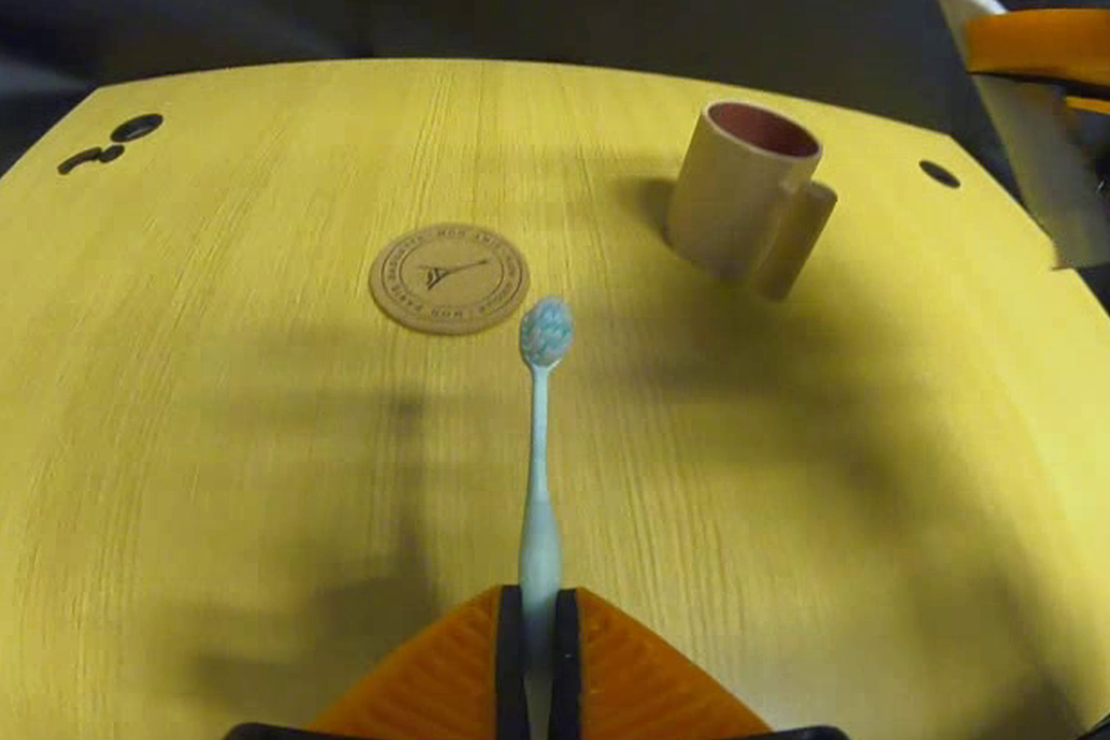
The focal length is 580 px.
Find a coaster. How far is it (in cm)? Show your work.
Position in the image: (452, 278)
Opposite edges: (369, 279), (527, 279)
Apparent size = 527 - 369 = 158 px
Actual size: about 8.4 cm
Distance from the camera = focal length * actual size / apparent size = 580 * 8.4 / 158 = 30.8 cm
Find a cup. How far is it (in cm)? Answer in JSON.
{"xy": [744, 197], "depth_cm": 28.9}
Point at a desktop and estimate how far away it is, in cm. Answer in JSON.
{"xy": [116, 439], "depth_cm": 20.5}
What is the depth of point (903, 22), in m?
0.434
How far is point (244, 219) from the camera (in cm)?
31.1
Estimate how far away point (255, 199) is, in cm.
32.5
